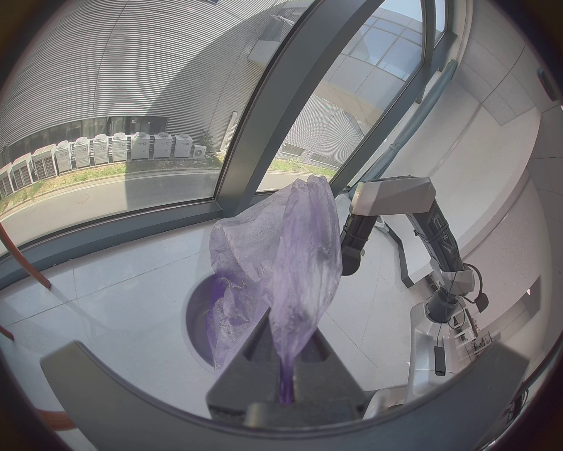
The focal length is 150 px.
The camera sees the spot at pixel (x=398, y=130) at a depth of 1.650 m.
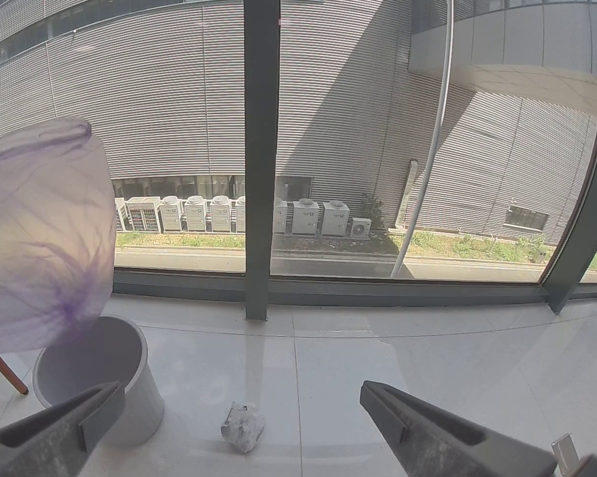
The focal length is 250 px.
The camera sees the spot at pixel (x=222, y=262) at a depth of 0.841 m.
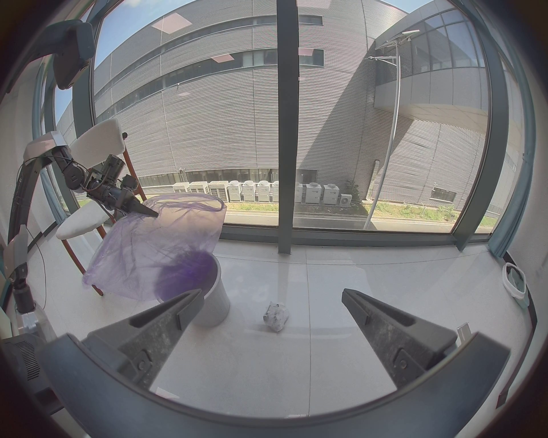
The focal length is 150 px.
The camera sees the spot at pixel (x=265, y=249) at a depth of 0.821 m.
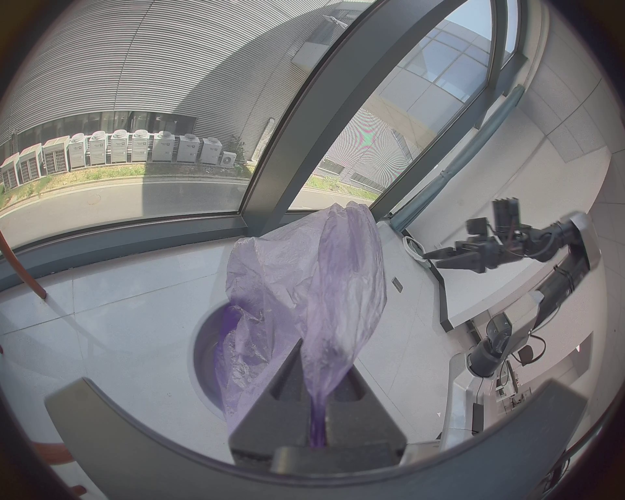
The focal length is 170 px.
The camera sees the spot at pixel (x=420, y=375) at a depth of 0.761 m.
